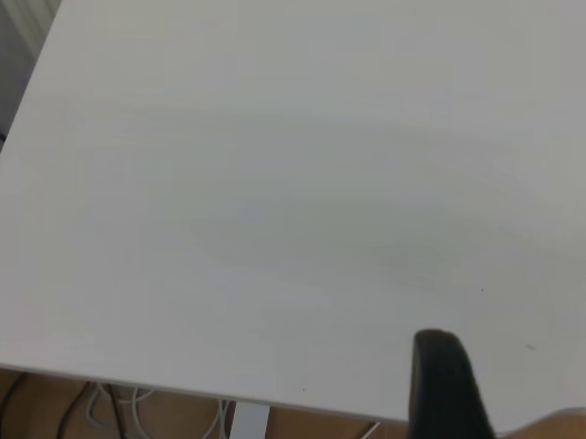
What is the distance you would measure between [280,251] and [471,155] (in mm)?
167

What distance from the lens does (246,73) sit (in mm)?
580

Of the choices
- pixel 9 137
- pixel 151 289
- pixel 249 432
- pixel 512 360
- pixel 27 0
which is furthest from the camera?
pixel 249 432

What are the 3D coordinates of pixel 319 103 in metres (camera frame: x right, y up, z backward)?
(0.022, 0.096, -0.561)

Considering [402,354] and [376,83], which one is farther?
[376,83]

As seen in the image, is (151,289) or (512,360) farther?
(151,289)

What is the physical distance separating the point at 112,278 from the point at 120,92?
0.553 ft

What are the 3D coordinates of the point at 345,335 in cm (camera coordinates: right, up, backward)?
(3.6, -8.1, -47.2)

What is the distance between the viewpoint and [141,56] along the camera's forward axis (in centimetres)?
59.5

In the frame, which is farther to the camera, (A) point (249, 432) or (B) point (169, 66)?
(A) point (249, 432)

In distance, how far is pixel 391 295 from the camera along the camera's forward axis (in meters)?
0.48

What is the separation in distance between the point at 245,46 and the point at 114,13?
12.5 centimetres

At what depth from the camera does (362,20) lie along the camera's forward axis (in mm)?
597

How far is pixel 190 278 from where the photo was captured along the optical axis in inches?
19.67

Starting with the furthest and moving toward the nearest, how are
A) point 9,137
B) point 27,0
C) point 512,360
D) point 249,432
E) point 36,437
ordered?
point 36,437 → point 249,432 → point 27,0 → point 9,137 → point 512,360

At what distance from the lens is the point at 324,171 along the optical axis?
20.98 inches

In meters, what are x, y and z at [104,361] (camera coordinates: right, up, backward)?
(-0.129, -0.097, -0.476)

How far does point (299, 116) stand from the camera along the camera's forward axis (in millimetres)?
557

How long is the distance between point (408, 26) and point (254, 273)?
0.853ft

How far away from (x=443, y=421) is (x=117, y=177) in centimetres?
48.0

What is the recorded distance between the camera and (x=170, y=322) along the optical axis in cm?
48.5

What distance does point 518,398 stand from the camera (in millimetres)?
446

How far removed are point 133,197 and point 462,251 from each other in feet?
0.83
